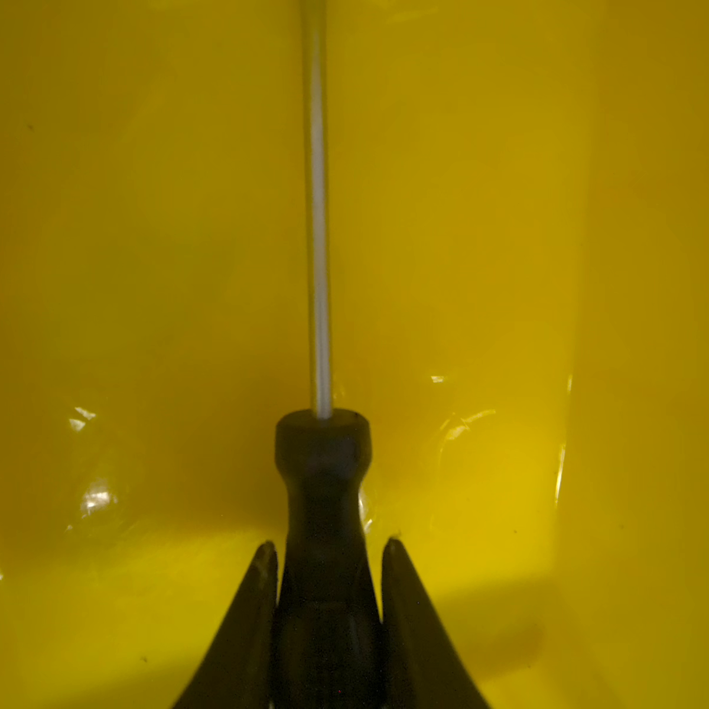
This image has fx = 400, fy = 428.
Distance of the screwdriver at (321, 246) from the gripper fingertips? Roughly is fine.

My estimate: 3 inches.

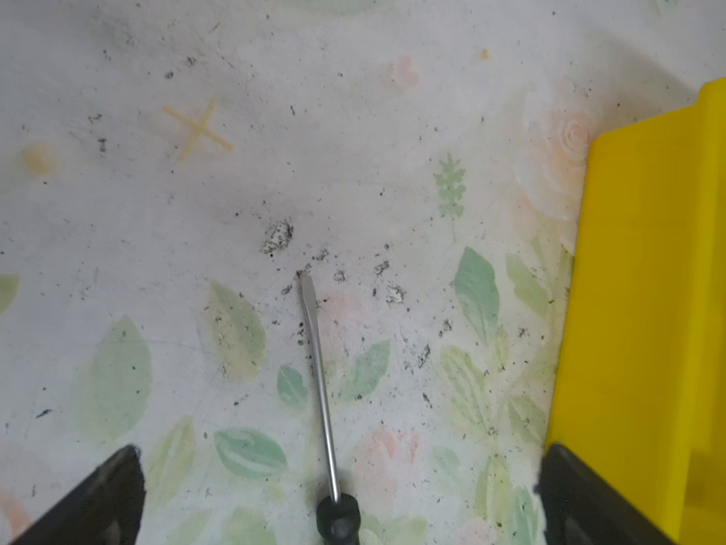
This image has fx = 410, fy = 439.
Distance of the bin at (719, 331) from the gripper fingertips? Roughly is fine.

My estimate: 15 inches.

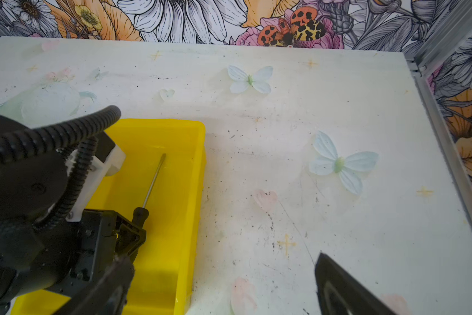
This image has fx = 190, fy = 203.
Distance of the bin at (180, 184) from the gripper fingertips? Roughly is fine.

My estimate: 9 inches.

